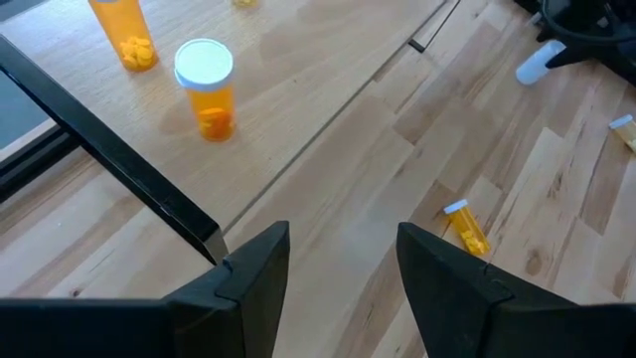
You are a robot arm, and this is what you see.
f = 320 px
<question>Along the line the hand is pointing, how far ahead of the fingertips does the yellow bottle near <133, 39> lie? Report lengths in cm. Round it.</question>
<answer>Roughly 11 centimetres</answer>
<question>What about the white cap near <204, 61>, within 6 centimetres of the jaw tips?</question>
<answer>No</answer>
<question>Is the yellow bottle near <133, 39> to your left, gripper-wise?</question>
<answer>Yes</answer>
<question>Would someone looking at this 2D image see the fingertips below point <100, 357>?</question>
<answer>No</answer>
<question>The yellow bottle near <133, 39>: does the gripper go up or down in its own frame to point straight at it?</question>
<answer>Up</answer>
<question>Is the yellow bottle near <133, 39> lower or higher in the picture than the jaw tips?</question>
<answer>Higher</answer>
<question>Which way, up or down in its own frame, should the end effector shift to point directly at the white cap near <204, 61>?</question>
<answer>Up</answer>
